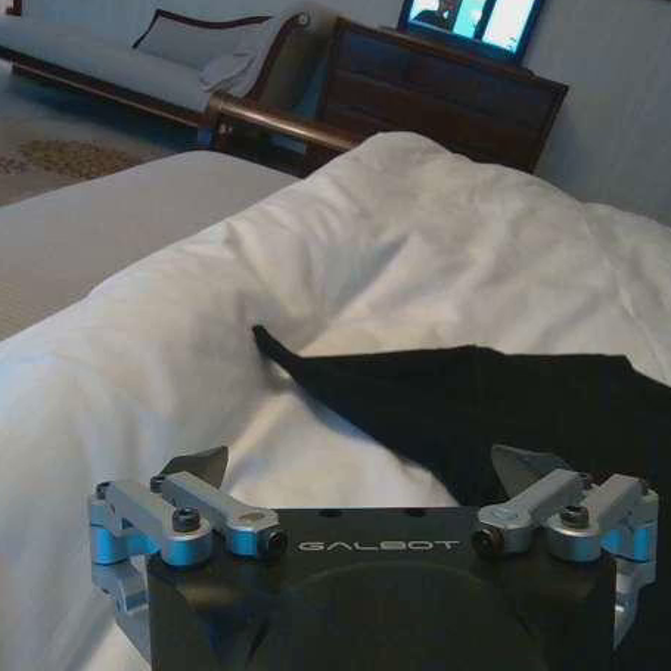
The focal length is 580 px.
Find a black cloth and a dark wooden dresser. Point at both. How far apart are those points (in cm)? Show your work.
Black cloth: pixel (437, 404), depth: about 40.3 cm
Dark wooden dresser: pixel (480, 106), depth: about 280.4 cm
Gap across the image: about 128.5 cm
Depth gap = 280.4 - 40.3 = 240.1 cm
Straight-line distance = sqrt(gap across the image^2 + depth gap^2) = sqrt(128.5^2 + 240.1^2) = 272.3 cm
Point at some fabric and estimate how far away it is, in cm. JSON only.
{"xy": [421, 247], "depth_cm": 69.4}
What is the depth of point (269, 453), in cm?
33.1
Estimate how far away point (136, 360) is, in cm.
29.7
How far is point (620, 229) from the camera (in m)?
1.21
